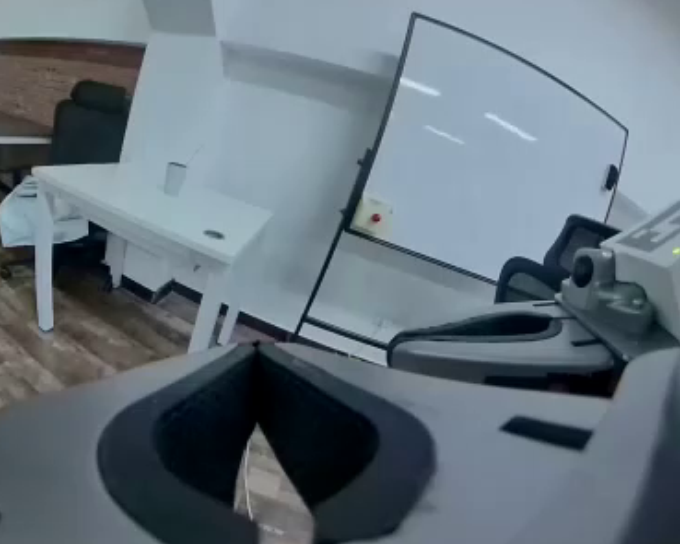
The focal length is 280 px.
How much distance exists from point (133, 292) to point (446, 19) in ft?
7.048

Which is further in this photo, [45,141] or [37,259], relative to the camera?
[45,141]

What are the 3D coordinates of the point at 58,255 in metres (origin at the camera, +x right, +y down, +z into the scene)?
(-1.505, -0.007, 1.021)

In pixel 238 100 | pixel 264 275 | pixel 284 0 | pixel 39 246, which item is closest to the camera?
pixel 39 246

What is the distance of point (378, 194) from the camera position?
3.462ft

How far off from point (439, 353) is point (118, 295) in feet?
5.503

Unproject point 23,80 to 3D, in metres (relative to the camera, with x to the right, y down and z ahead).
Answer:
(-2.440, -1.450, 0.899)

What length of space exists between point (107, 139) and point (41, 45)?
1.330 meters

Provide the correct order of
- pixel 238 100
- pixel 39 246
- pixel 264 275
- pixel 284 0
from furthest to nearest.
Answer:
1. pixel 264 275
2. pixel 238 100
3. pixel 284 0
4. pixel 39 246

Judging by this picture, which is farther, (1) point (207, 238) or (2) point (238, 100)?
(2) point (238, 100)

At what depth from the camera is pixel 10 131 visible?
744 millimetres

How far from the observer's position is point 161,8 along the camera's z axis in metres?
0.723

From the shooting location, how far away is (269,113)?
1.196m

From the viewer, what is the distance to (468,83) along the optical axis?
36.24 inches

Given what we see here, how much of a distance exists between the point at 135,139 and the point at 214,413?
5.064ft

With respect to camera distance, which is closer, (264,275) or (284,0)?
(284,0)

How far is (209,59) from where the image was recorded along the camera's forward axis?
3.039 feet

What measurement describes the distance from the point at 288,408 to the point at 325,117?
137.3cm

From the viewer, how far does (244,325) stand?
157.5 centimetres

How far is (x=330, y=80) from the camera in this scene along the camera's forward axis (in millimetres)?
1154

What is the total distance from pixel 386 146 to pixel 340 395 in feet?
3.454

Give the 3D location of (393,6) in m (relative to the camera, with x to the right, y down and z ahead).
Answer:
(0.328, -1.118, 0.921)

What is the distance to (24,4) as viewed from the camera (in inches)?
21.57
